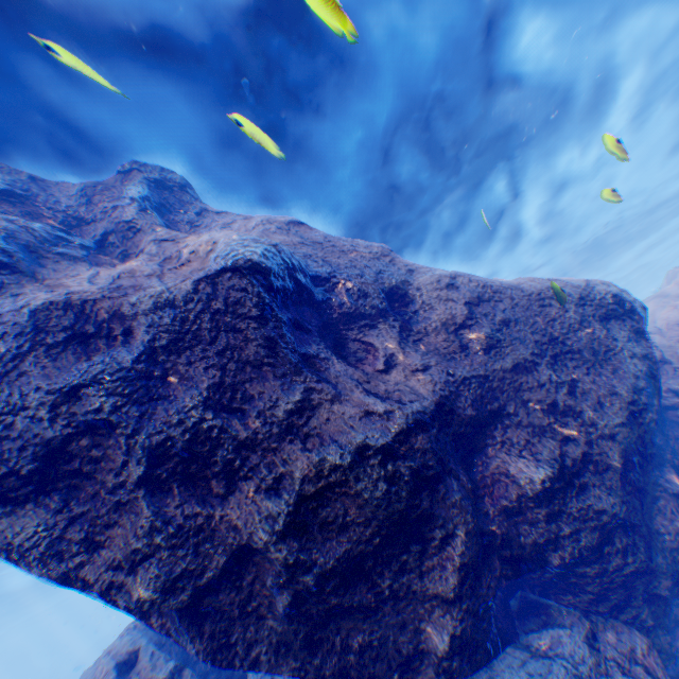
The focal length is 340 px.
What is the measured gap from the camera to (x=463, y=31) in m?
7.34

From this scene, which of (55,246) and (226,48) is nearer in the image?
(55,246)

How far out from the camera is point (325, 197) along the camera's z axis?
9.45 metres

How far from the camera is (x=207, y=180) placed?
7527mm

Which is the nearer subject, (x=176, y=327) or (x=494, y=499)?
(x=176, y=327)

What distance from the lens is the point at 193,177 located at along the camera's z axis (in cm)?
733

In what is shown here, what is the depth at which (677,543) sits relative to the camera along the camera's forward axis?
497cm

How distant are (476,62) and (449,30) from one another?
131 centimetres

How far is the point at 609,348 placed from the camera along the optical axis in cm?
509

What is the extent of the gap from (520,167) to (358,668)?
576 inches

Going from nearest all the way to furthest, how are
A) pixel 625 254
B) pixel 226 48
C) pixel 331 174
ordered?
pixel 226 48
pixel 331 174
pixel 625 254

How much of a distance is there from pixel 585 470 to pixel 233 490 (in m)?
4.20

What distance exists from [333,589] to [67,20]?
791 cm

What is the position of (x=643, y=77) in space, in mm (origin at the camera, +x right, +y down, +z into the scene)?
(10170, -8750, 11359)

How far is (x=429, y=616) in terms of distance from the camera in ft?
11.5

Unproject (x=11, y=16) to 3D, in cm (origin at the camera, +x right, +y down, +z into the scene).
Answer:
(-434, -427, 448)

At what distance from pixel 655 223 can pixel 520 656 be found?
3439 centimetres

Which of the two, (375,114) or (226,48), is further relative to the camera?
(375,114)

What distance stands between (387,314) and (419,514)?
282 centimetres

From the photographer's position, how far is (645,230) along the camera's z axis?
88.8 ft

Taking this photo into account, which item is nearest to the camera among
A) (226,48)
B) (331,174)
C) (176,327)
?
(176,327)

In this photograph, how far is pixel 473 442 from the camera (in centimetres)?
456

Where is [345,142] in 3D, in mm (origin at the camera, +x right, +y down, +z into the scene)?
(143, -4810, 8297)
